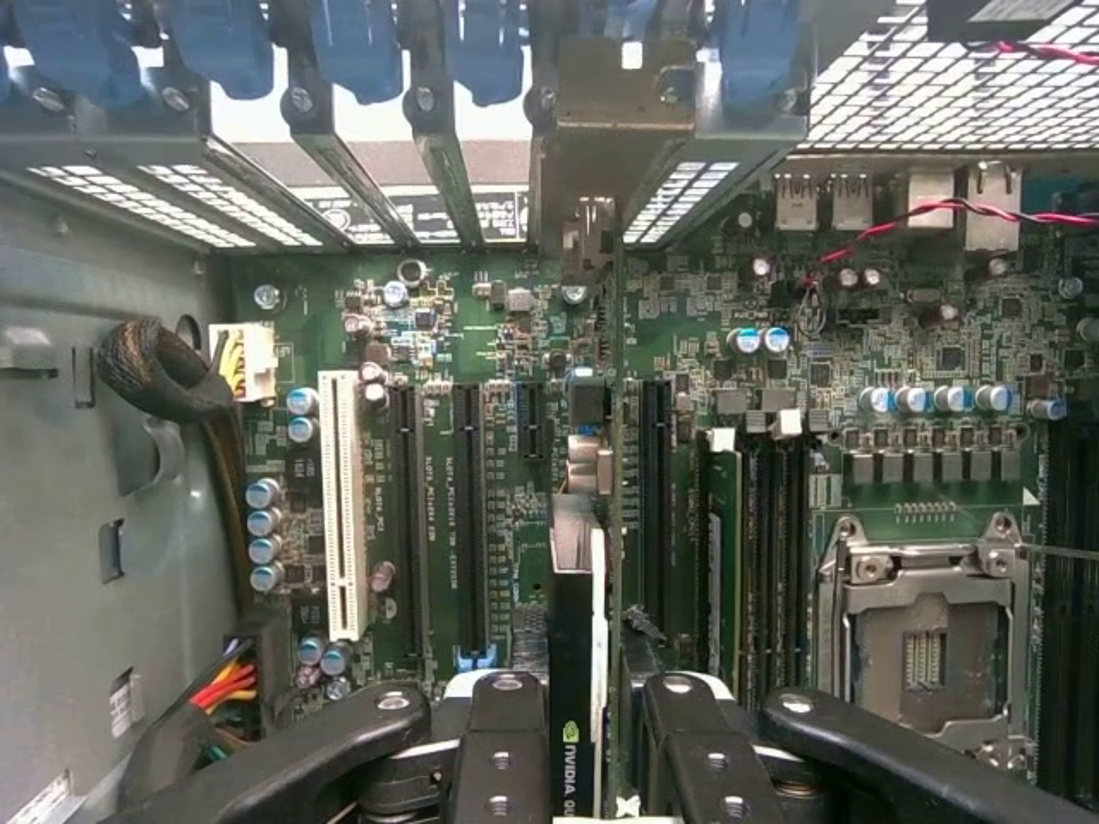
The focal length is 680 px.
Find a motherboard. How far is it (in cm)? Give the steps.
Position in the image: (807, 438)
Opposite edges: (246, 418), (1048, 486)
Size in the image = sqrt((1048 - 246)^2 + (486 - 418)^2) = 805 px
Physical size ≈ 27.6 cm
Distance from the camera = focal length * physical size / size in the image = 680 * 27.6 / 805 = 23.3 cm
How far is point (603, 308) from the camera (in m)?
0.224
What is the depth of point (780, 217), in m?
0.209
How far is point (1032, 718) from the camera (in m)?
0.239
